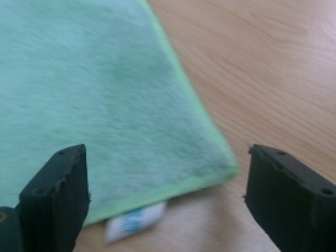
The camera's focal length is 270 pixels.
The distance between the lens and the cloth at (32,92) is 14.5 centimetres.
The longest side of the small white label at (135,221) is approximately 2.8 centimetres.
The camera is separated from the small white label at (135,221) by 11.7 centimetres.
